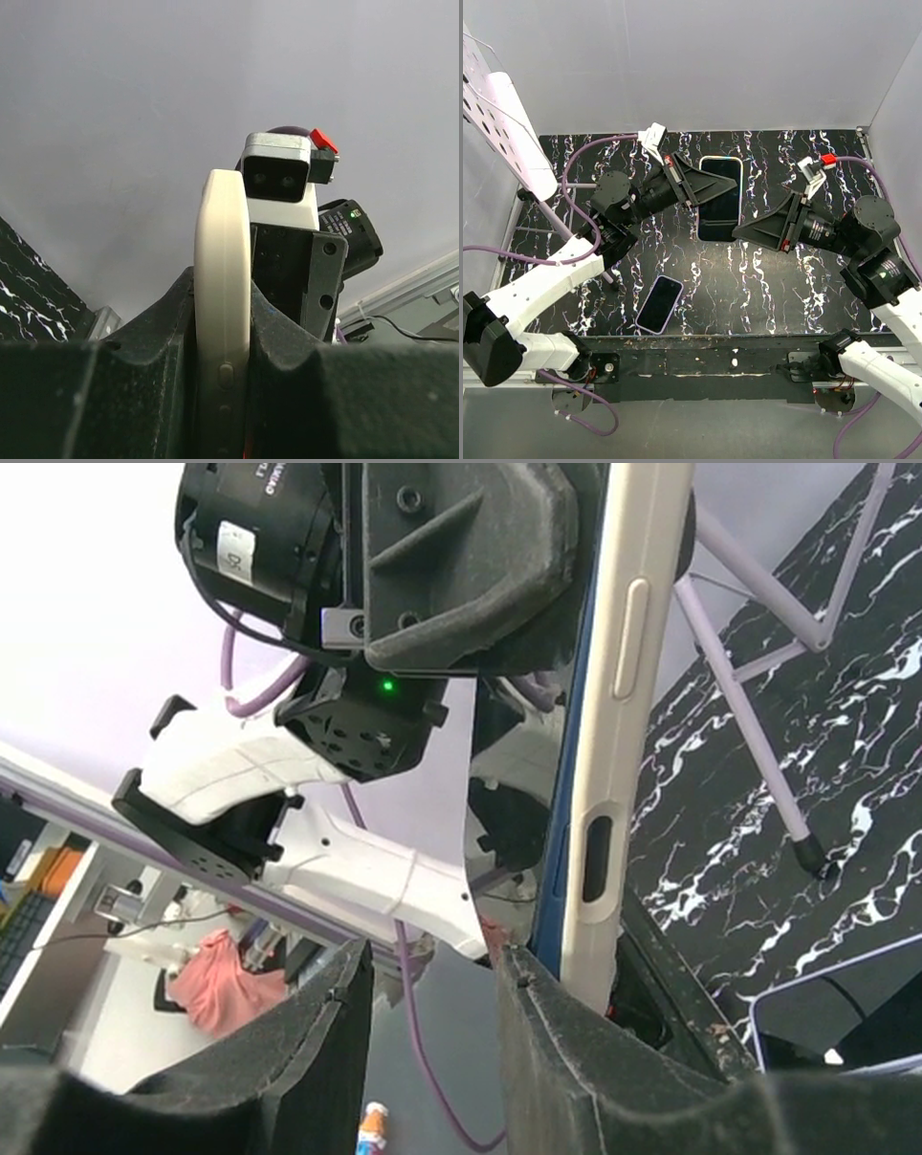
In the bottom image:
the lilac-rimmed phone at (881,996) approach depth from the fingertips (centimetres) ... 13.9
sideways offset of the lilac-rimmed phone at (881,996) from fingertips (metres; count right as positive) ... +0.285
